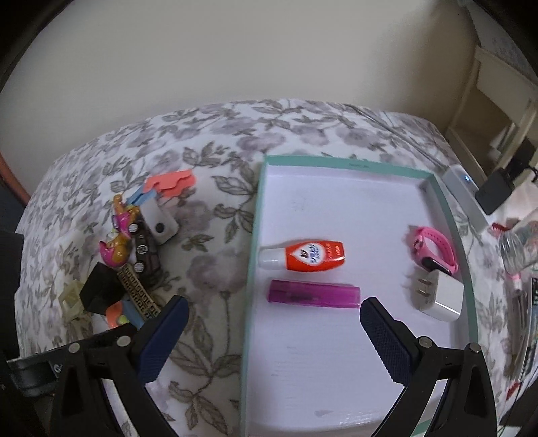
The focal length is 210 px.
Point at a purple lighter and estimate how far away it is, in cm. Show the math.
Location: (284, 291)
Endpoints: (313, 306), (315, 282)
Apparent span = √((315 - 313)² + (306 - 282)²) = 24 px
Actual span ≈ 2.0 cm
Distance = focal length · actual span / apparent span = 210 · 2.0 / 24 = 17.5 cm
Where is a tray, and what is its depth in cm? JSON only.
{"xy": [314, 375], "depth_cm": 14.2}
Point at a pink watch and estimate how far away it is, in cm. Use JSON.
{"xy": [424, 257], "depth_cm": 16.8}
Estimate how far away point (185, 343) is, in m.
0.16
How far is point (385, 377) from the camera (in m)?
0.13
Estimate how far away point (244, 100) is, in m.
0.37
